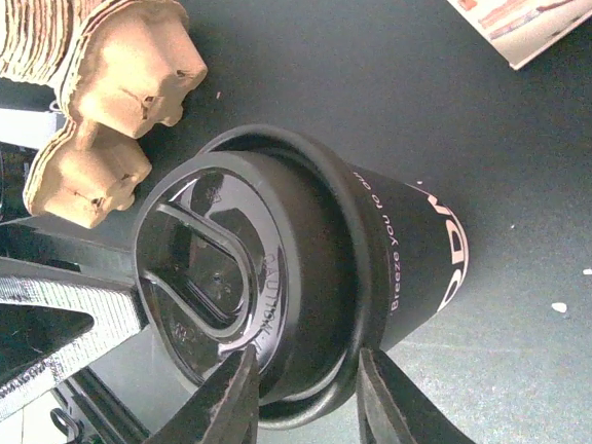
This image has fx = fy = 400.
### What is the true 3D distance from the surface at x=224, y=352 to the surface at x=560, y=94 in centimetres? Digits only.
15.8

### I'd like the distance from the camera to the surface at x=15, y=419. I need it in centimetres. Digits only.
64.8

### quick check: the surface at x=76, y=348 or the surface at x=335, y=288 closer to cam?
surface at x=335, y=288

### Work out which of the surface at x=224, y=352 and the surface at x=170, y=386 is closer to the camera.
surface at x=224, y=352

